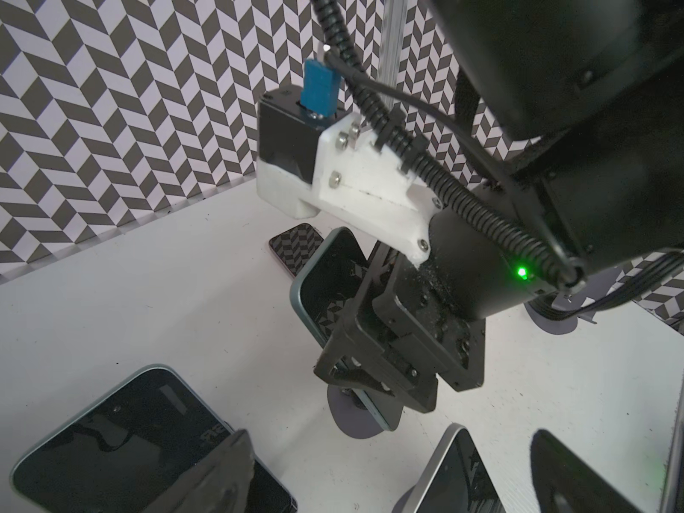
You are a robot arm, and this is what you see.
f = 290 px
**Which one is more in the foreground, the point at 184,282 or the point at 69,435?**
the point at 69,435

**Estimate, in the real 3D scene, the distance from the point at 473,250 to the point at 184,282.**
39.6 cm

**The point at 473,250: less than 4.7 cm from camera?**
no

